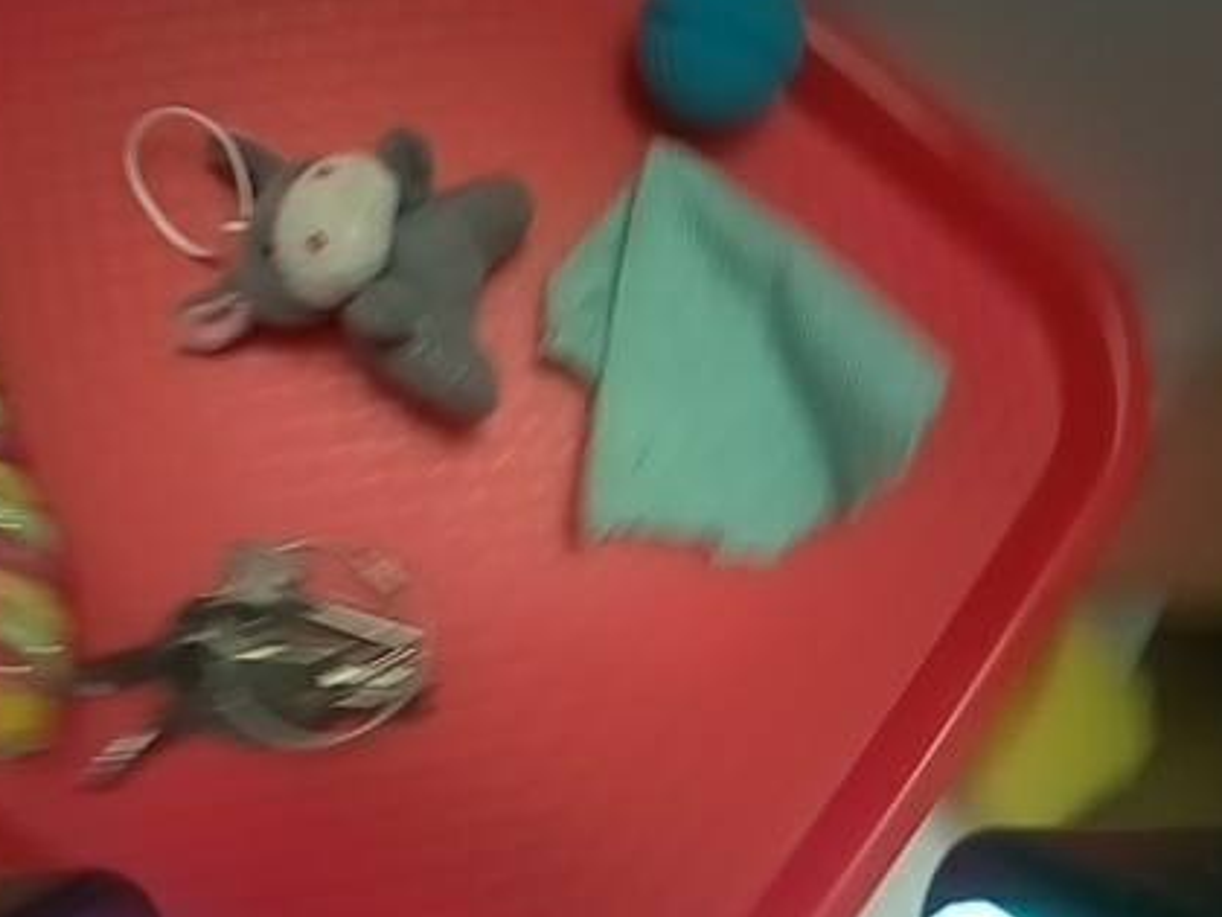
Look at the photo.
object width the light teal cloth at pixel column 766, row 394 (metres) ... 0.100
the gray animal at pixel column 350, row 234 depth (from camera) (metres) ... 0.199
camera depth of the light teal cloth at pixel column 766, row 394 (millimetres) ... 249
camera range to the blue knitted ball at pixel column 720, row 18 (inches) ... 8.9
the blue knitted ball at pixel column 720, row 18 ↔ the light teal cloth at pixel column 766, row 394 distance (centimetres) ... 9.2
